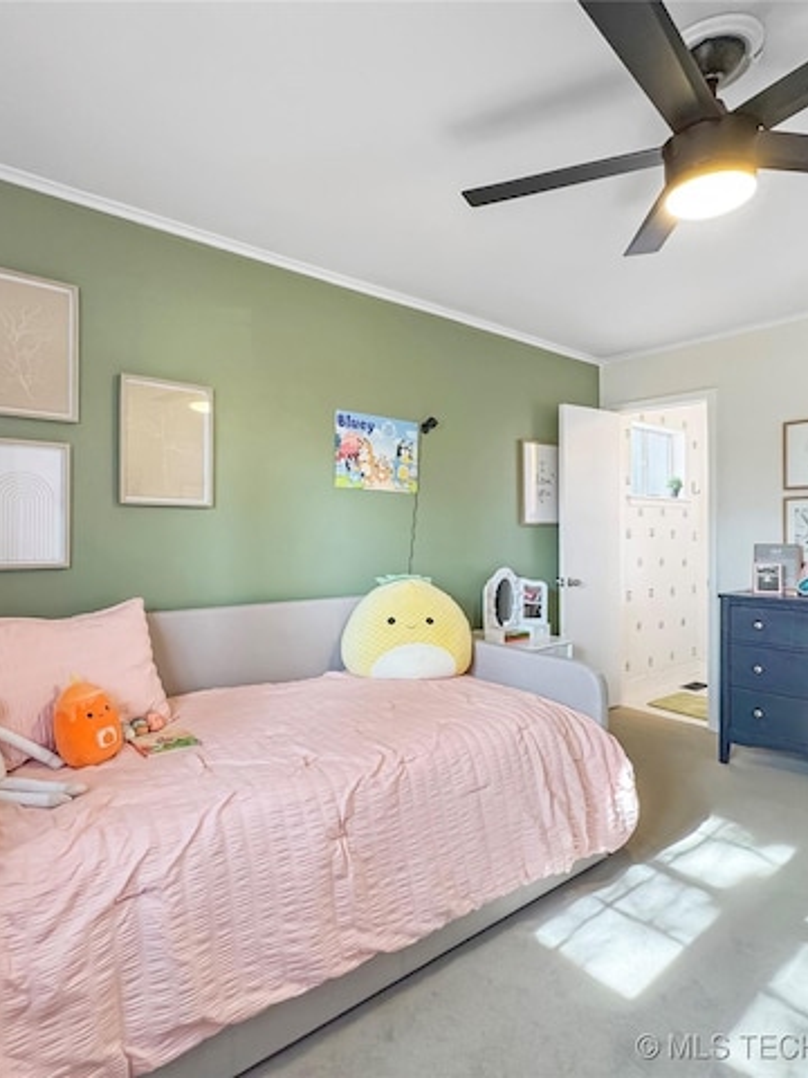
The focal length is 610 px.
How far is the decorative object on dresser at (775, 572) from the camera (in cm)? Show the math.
Endpoints: (782, 543), (782, 596)
Actual span ≈ 28.7 cm
Span in the image = 596 - 543 = 53 px
Distance from the camera = focal length × actual span / span in the image = 610 × 28.7 / 53 = 330.3 cm
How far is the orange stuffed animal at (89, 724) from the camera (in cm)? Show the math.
Endpoints: (80, 680), (80, 768)
Actual span ≈ 24.6 cm
Span in the image = 768 - 680 = 88 px
Distance from the camera = focal length × actual span / span in the image = 610 × 24.6 / 88 = 170.5 cm
